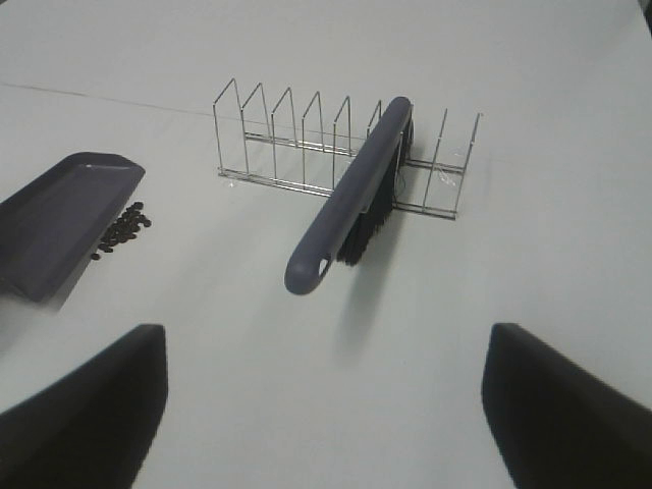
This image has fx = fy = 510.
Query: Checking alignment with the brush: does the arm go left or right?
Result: right
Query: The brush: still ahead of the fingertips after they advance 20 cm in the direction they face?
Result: yes
